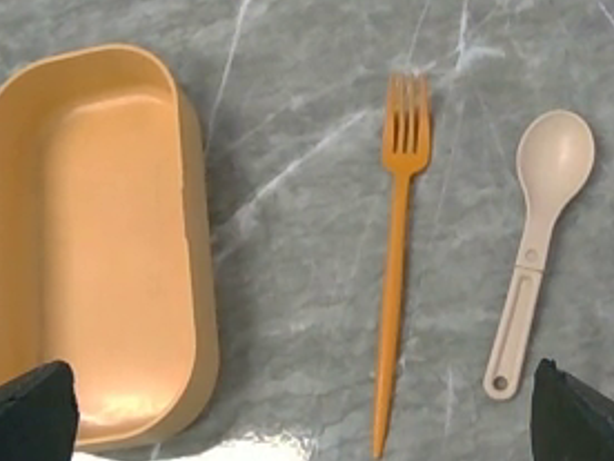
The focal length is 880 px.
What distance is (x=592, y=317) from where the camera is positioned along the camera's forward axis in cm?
37.9

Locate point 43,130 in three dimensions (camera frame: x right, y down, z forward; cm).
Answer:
(-13.6, -5.1, 45.8)

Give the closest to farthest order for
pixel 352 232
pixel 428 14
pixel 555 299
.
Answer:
pixel 555 299 < pixel 352 232 < pixel 428 14

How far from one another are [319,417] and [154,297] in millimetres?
99

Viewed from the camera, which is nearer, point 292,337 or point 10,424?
point 10,424

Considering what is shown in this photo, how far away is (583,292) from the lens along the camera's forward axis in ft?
1.257

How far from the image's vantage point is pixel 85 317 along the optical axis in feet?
1.397

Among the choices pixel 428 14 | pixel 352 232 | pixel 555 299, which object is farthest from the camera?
pixel 428 14

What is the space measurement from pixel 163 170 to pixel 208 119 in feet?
0.116

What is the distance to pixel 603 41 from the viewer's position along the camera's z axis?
1.377 ft

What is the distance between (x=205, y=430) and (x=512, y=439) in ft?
0.453

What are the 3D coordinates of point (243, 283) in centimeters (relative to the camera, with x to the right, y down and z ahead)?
(-3.0, 2.6, 41.9)

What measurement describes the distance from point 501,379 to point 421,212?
8.6 cm

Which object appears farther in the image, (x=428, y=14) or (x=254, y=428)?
(x=428, y=14)

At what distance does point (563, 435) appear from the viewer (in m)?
0.125

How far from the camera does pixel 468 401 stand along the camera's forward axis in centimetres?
37.8

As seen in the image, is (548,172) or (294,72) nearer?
(548,172)

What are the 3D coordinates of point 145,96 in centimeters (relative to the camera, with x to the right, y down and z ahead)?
(-8.2, -6.8, 45.5)

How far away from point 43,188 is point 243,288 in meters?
0.121

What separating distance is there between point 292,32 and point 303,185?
86mm

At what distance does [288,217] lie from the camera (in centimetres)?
42.5

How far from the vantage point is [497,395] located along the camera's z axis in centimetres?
37.3

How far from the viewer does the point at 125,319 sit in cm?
42.1
